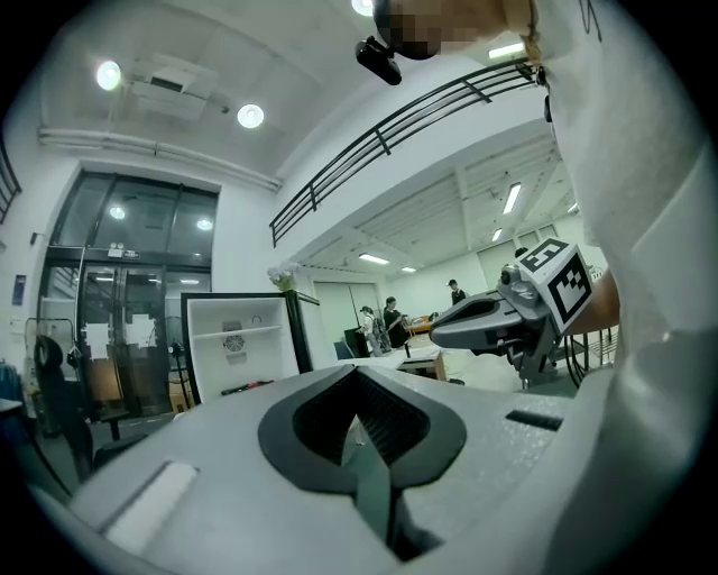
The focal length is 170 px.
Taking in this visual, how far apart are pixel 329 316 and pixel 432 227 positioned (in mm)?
3637

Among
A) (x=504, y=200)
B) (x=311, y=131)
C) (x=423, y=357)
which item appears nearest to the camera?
(x=423, y=357)

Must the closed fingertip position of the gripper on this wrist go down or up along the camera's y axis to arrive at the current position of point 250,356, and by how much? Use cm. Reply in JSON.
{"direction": "down", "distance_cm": 28.4}

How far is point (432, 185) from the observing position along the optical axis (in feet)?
7.339

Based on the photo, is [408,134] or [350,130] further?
[350,130]

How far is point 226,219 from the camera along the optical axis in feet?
9.879

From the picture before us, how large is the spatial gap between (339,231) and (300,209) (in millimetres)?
1155

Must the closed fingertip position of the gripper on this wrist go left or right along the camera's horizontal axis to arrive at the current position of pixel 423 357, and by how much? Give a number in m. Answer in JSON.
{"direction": "right", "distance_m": 0.702}

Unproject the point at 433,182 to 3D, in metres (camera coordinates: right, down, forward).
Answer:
(1.134, -1.530, 2.163)

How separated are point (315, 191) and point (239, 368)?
3221mm

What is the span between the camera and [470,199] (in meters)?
2.507

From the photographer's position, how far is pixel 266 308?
0.765m

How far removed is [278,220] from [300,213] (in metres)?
0.922

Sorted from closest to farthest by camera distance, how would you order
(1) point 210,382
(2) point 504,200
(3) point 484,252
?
(1) point 210,382, (2) point 504,200, (3) point 484,252

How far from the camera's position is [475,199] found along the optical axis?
2504 millimetres

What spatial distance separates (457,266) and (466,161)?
16.749 feet

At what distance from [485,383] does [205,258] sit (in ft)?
17.286

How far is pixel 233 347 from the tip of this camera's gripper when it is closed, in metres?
0.811

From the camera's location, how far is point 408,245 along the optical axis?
4.375 m

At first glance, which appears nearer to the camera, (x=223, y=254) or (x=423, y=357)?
(x=423, y=357)

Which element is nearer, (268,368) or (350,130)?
(268,368)

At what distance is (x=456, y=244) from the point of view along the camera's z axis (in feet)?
16.156

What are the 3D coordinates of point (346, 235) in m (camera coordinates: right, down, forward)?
(-0.213, -0.969, 3.184)

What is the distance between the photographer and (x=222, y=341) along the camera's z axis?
2.016ft

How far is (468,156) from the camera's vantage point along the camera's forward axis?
4.817ft

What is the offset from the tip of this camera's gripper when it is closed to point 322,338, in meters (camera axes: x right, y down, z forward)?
(-0.211, 0.260, 0.850)

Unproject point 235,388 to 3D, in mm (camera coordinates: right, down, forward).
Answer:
(-541, 456, 586)
